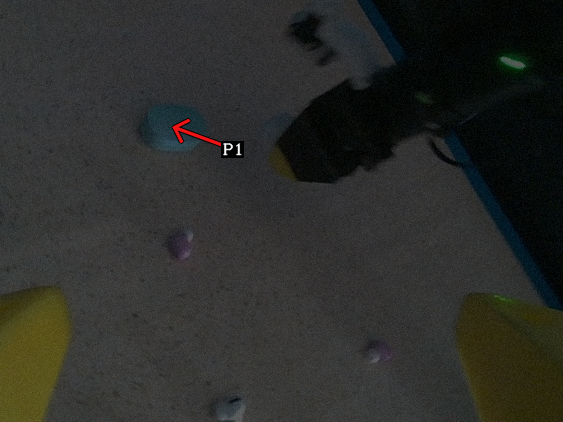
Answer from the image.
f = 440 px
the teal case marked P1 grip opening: 4.5 centimetres
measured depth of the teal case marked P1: 39.1 centimetres
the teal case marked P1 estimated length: 6.3 centimetres
